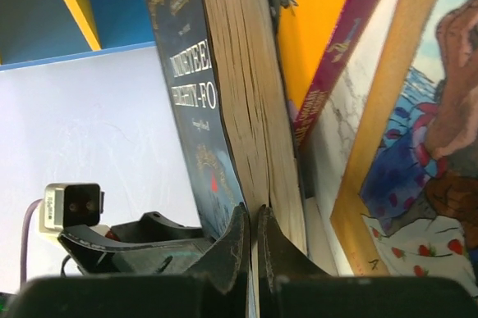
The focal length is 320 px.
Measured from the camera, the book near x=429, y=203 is 85 mm away.
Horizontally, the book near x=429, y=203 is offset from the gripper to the right.
